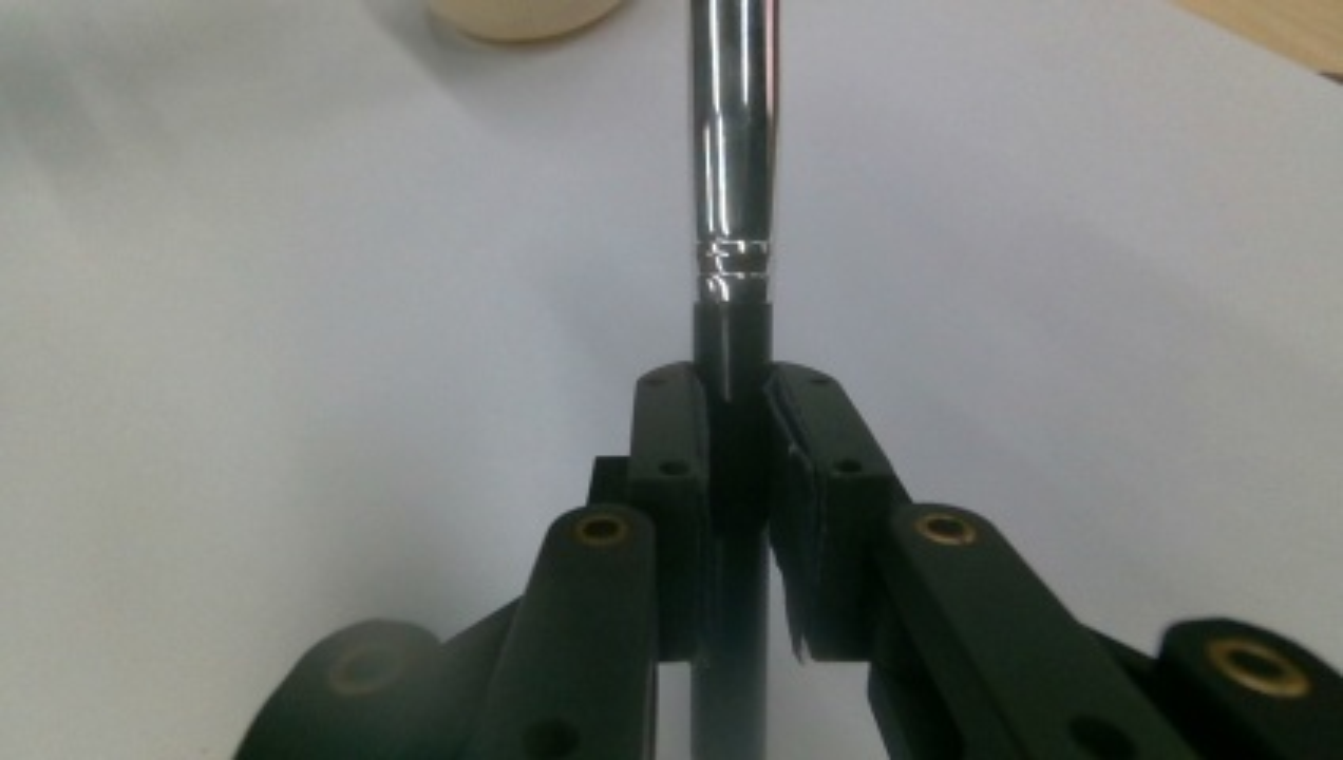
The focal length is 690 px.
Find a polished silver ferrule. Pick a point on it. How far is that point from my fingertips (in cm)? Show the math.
Where the fingertips would meet: pixel (724, 431), depth ≈ 11.2 cm
Polished silver ferrule: pixel (733, 264), depth ≈ 8.6 cm
Ahead = object depth - fingertip depth = 8.6 - 11.2 = -2.6 cm
Right of the fingertips ≈ -0.1 cm
Down from the fingertips ≈ -2.3 cm
Total distance = √(ahead² + right² + down²) = √((-2.6)² + (-0.1)² + (-2.3)²) = 3.5 cm
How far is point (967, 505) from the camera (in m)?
0.173
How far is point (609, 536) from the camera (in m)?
0.067
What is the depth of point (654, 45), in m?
0.275
